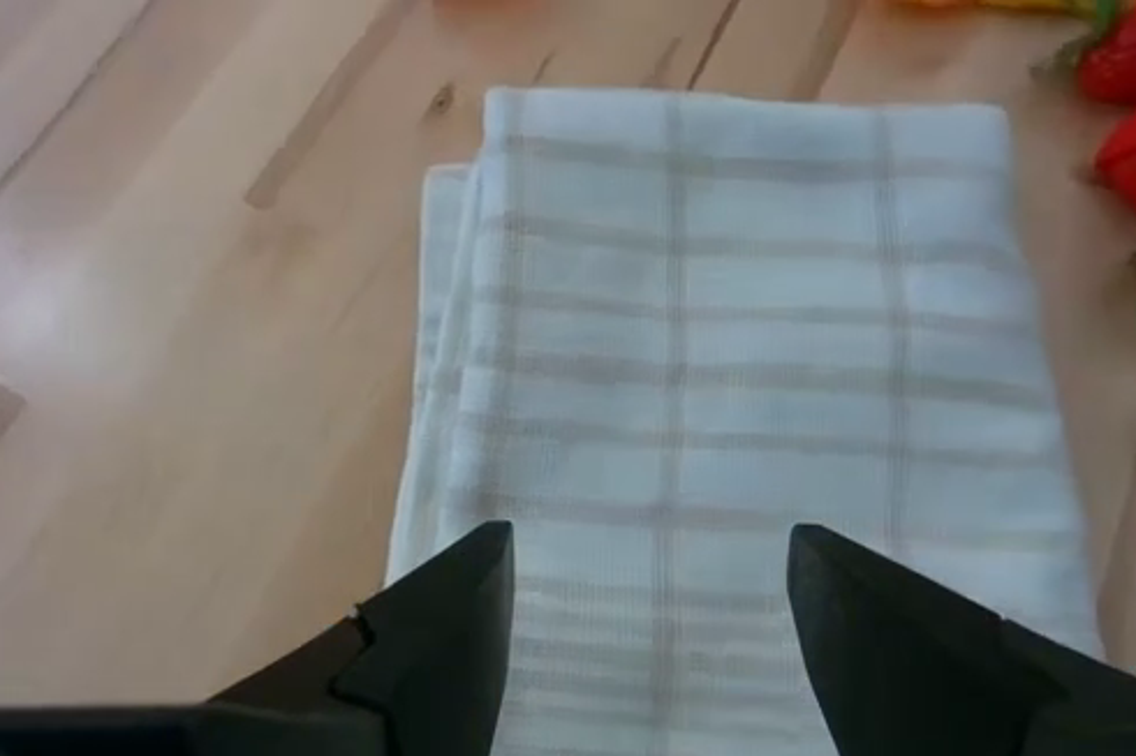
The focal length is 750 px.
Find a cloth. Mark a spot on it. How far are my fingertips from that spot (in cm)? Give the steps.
Where the fingertips would meet: at (654, 554), depth: about 11.0 cm
Cloth: at (734, 361), depth: about 21.1 cm
Ahead = object depth - fingertip depth = 21.1 - 11.0 = 10.1 cm
Right of the fingertips: about 3.2 cm
Down from the fingertips: about -3.7 cm
Straight-line distance = sqrt(ahead^2 + right^2 + down^2) = sqrt(10.1^2 + 3.2^2 + (-3.7)^2) = 11.2 cm
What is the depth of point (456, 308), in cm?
22.0
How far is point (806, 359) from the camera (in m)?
0.210
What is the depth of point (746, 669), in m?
0.190
